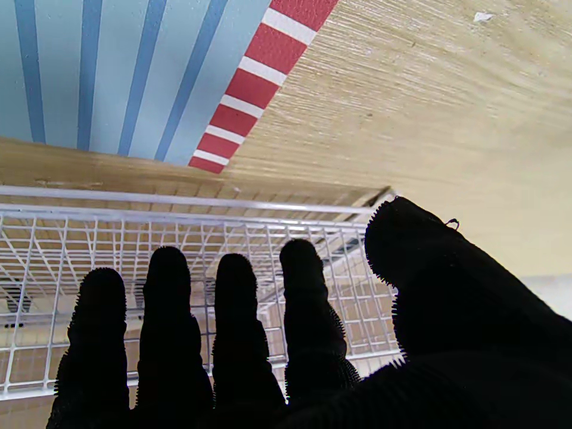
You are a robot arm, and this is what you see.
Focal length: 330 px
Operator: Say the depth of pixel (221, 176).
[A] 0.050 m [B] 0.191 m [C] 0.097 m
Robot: B
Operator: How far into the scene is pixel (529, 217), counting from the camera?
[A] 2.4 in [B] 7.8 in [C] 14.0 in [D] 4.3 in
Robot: C
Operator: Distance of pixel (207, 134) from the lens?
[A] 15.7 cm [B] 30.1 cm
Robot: A
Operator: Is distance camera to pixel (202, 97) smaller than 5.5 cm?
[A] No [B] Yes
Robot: A
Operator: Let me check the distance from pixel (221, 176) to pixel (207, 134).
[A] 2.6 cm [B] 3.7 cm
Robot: B
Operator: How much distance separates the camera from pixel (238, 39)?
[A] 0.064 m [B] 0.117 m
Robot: B
